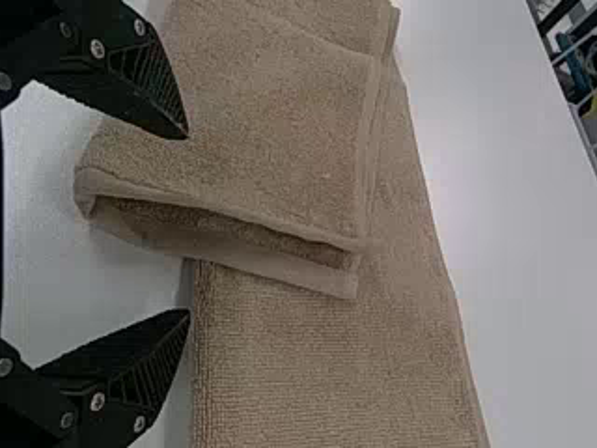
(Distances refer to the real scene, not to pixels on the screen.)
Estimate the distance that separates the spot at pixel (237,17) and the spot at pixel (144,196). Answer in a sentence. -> The straight-line distance between the spot at pixel (237,17) and the spot at pixel (144,196) is 6.5 inches.
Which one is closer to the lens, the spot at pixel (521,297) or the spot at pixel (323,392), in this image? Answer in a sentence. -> Depth-wise, of the spot at pixel (521,297) and the spot at pixel (323,392), the nearer is the spot at pixel (323,392).
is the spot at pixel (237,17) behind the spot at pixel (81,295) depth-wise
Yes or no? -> Yes
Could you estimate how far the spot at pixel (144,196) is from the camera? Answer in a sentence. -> Seen from the camera, the spot at pixel (144,196) lies at a depth of 8.5 inches.
